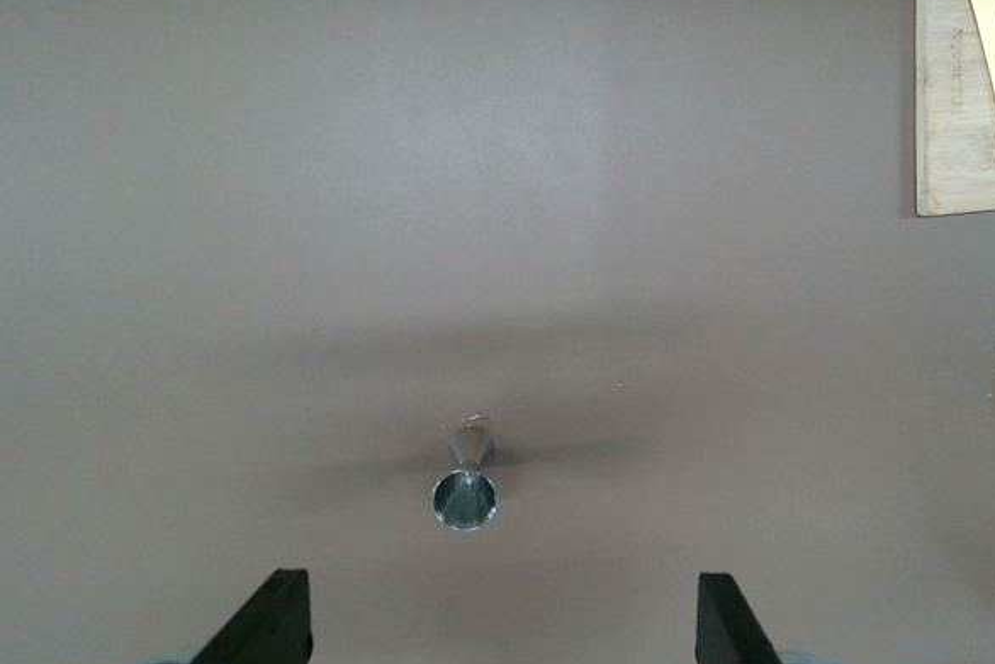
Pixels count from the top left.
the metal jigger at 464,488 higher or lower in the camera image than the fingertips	Higher.
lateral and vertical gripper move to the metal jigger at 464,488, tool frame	5.3cm to the left, then 8.1cm down.
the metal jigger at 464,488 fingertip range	33.4cm.
